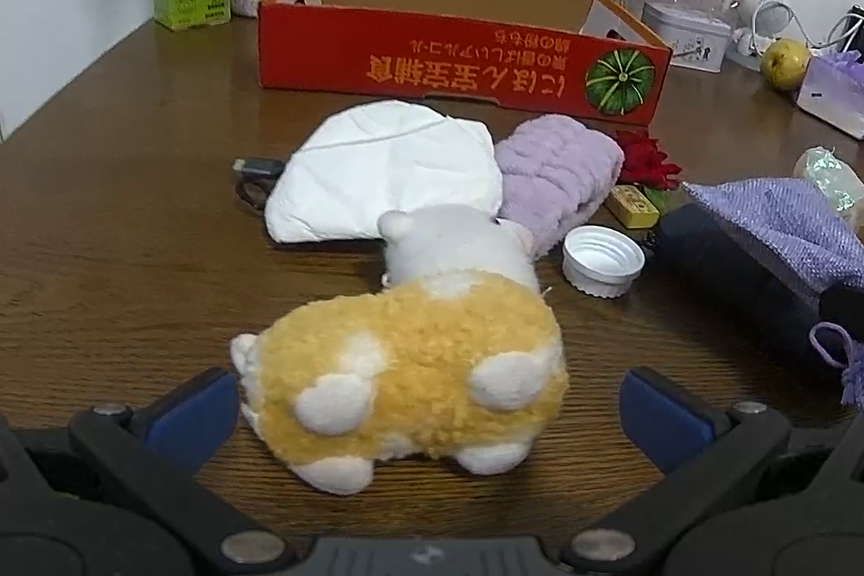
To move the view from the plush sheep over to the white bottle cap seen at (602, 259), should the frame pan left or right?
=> right
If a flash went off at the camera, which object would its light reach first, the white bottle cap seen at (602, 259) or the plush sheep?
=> the plush sheep
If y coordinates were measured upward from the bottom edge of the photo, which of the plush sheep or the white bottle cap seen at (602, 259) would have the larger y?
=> the white bottle cap
